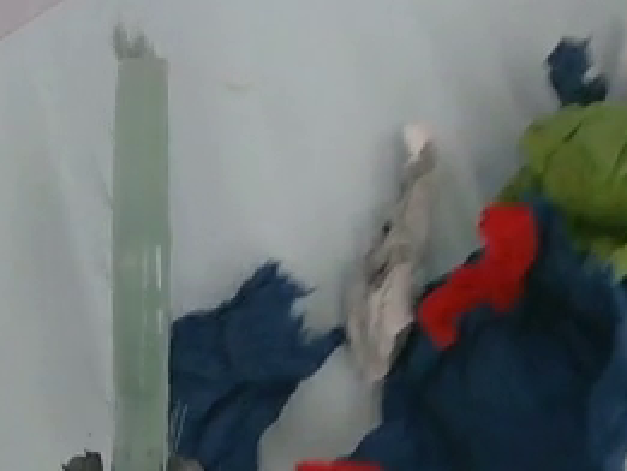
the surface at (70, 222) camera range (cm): 37.9
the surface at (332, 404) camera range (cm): 32.1
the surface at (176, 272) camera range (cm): 35.5
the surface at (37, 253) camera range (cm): 38.2
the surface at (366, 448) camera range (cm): 26.7
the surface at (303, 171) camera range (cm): 34.4
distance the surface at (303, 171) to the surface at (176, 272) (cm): 6.1
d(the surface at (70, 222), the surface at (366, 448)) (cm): 17.3
